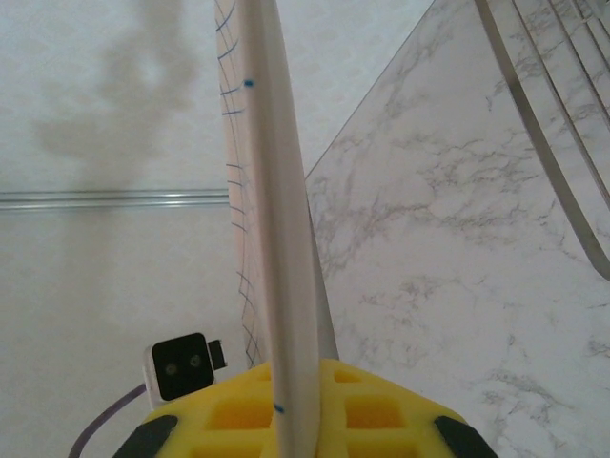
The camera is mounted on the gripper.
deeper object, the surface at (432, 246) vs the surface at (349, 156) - The surface at (349, 156)
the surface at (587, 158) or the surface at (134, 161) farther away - The surface at (134, 161)
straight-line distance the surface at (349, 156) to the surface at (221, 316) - 0.448 meters
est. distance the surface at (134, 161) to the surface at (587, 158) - 0.700 meters
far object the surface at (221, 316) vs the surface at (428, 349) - The surface at (221, 316)
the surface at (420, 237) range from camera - 0.539 meters
